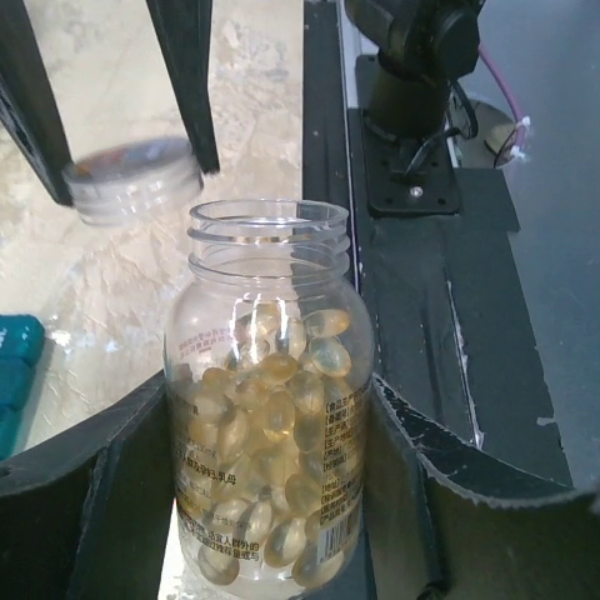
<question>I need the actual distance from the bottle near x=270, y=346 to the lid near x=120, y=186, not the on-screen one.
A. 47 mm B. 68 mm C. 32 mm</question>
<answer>B. 68 mm</answer>
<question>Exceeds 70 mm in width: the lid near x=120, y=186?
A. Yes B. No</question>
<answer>B. No</answer>
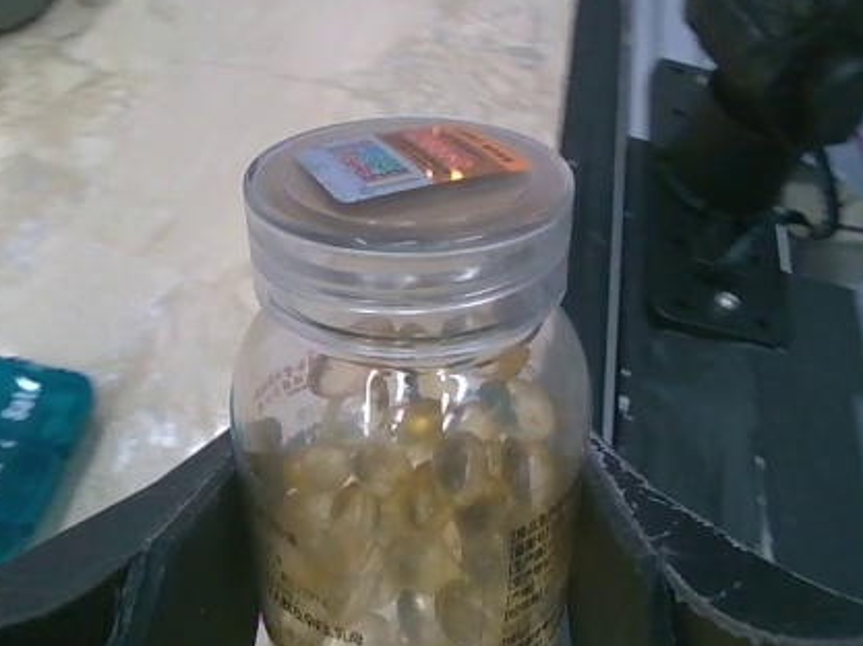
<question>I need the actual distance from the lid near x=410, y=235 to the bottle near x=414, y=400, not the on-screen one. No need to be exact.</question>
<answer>21 mm.</answer>
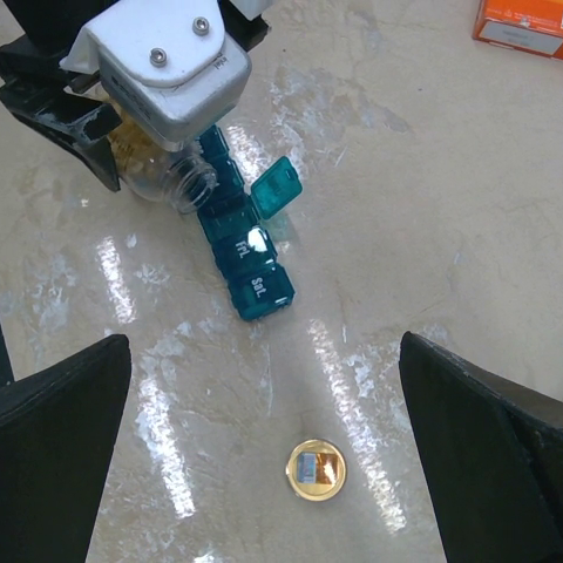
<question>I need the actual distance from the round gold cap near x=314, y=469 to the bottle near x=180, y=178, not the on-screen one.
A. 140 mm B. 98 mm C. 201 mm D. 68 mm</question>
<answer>C. 201 mm</answer>
